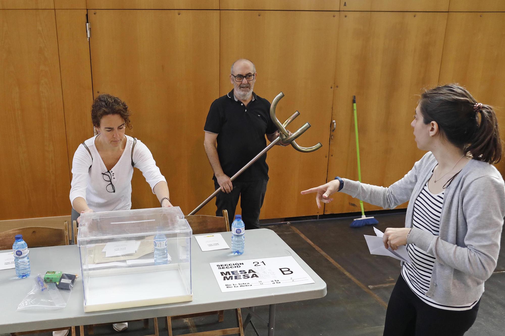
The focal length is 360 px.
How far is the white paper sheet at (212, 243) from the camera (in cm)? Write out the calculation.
Endpoints: (195, 236), (229, 248)
Real size ≈ 20.7 cm
Size in pixels = sqrt((229 - 195)^2 + (248 - 236)^2) = 36 px
Distance from the camera = focal length * real size / size in pixels = 360 * 20.7 / 36 = 207.0 cm
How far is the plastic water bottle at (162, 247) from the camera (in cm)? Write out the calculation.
Endpoints: (159, 234), (161, 264)
Real size ≈ 14.2 cm
Size in pixels = sqrt((161 - 159)^2 + (264 - 234)^2) = 30 px
Distance from the camera = focal length * real size / size in pixels = 360 * 14.2 / 30 = 170.4 cm
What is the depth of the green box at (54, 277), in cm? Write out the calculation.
Endpoints: (43, 276), (60, 277)
Real size ≈ 7.4 cm
Size in pixels = sqrt((60 - 43)^2 + (277 - 276)^2) = 17 px
Distance from the camera = focal length * real size / size in pixels = 360 * 7.4 / 17 = 156.7 cm
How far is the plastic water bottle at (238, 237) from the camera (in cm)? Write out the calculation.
Endpoints: (238, 214), (237, 254)
Real size ≈ 21.0 cm
Size in pixels = sqrt((238 - 237)^2 + (254 - 214)^2) = 40 px
Distance from the camera = focal length * real size / size in pixels = 360 * 21.0 / 40 = 189.0 cm
